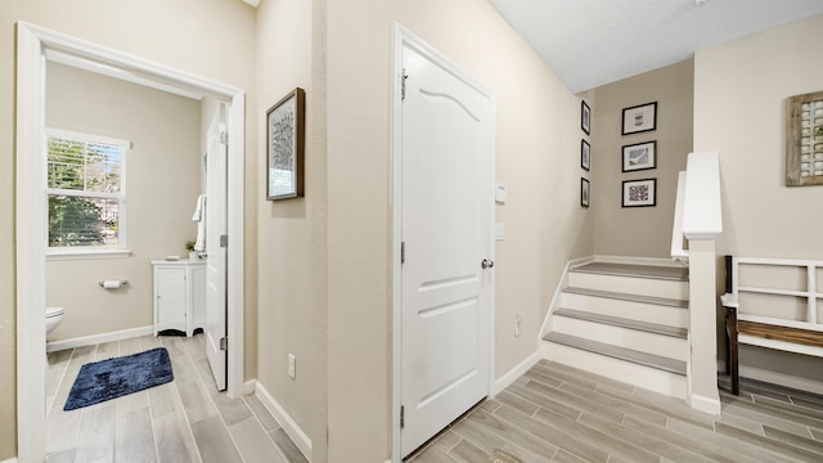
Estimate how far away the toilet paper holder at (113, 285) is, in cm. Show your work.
Endpoints: (98, 285), (128, 284)
Actual span ~ 31.1 cm
Span in the image = sqrt((128 - 98)**2 + (285 - 284)**2) = 30 px
Focal length ~ 300 px
Distance from the camera = focal length * actual span / span in the image = 300 * 31.1 / 30 = 311.0 cm
